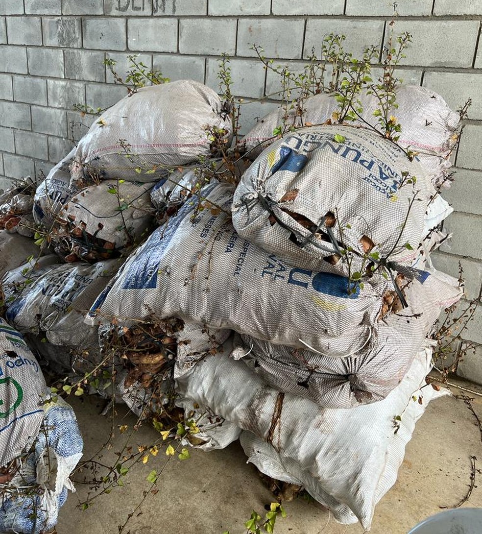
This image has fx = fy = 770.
Q1. Give your best guess for how wide the red stitching on sack at x=148, y=145 is. Give it in m. Tell me briefly.
A1. It's about 0.01 metres across.

Q2. Depth reading at the red stitching on sack at x=148, y=145, in m? Tell me briefly.
A2. The camera is 2.47 metres from the red stitching on sack at x=148, y=145.

Q3. Please tell me the depth of the sprouting plant at x=135, y=75 as seen from the camera. Give it in m. Tell me briefly.
A3. It's about 2.86 metres away.

Q4. From the camera, how far is the woven polypropylene sack at x=237, y=286, in m? Tell me briefly.
A4. 1.89 metres, roughly.

